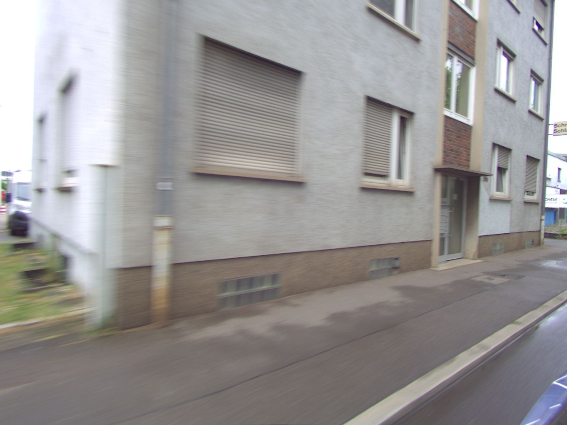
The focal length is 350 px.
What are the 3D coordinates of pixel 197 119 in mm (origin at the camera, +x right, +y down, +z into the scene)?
(-1044, -1088, 4274)

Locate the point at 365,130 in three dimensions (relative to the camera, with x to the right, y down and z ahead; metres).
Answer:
(1.48, -1.43, 6.38)

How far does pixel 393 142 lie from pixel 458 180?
13.0 ft

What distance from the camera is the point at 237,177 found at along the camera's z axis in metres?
4.57

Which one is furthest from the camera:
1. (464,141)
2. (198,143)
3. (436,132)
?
(464,141)

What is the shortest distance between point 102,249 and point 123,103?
1478 millimetres

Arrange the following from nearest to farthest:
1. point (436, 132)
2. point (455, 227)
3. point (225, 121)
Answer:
point (225, 121), point (436, 132), point (455, 227)

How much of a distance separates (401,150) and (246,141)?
407 cm

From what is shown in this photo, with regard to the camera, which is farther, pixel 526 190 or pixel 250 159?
pixel 526 190

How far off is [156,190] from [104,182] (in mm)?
519

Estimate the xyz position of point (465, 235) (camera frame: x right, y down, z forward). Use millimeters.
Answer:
(4998, 607, 9694)

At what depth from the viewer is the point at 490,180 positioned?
10127mm

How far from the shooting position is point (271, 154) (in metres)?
5.06

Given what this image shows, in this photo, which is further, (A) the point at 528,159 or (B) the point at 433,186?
(A) the point at 528,159

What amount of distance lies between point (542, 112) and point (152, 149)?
15035 millimetres

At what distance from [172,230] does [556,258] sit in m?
10.8

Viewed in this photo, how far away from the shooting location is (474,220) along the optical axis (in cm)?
961

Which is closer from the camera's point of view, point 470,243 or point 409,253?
point 409,253

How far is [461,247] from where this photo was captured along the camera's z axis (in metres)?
9.80

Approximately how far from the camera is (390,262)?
6979mm

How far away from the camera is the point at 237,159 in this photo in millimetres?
4668

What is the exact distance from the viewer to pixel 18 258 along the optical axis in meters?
7.67

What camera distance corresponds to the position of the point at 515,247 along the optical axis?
38.5 feet
